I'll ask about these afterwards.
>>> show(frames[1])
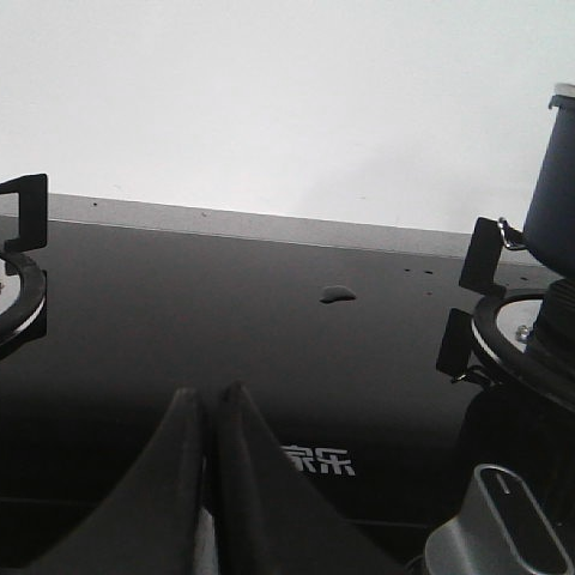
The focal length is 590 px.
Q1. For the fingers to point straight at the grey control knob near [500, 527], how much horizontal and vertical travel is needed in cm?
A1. 8.5 to the right / 6.1 down

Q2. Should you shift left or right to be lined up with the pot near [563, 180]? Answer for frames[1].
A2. right

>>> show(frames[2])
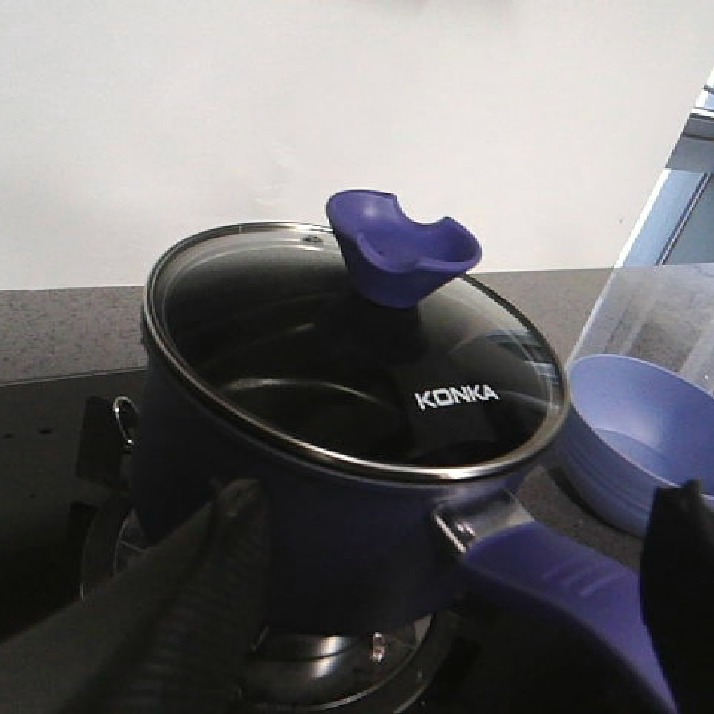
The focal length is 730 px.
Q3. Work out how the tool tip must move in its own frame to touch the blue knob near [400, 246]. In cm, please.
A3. 2.1 to the left / 0.4 up / 17.2 forward

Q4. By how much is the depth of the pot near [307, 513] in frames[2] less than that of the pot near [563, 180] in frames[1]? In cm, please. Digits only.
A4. 6.3

